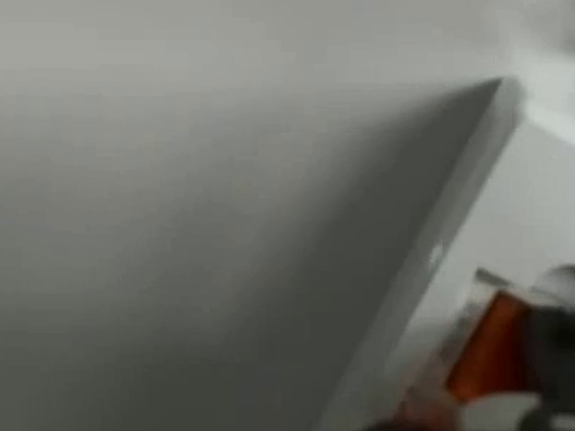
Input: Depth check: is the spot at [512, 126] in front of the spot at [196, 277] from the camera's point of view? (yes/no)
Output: yes
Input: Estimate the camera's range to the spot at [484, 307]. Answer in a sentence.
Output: That's 0.168 metres.
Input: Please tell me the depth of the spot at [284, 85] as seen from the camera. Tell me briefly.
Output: About 0.199 metres.
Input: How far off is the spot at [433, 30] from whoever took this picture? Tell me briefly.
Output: Depth: 0.192 metres.
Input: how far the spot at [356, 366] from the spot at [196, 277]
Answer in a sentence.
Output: It's about 0.042 metres.
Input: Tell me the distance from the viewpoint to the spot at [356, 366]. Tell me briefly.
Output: 0.187 metres or so.
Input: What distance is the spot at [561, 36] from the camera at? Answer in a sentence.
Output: The camera is 0.189 metres from the spot at [561, 36].
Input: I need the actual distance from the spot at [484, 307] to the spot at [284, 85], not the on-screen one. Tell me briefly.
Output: Roughly 0.059 metres in a straight line.
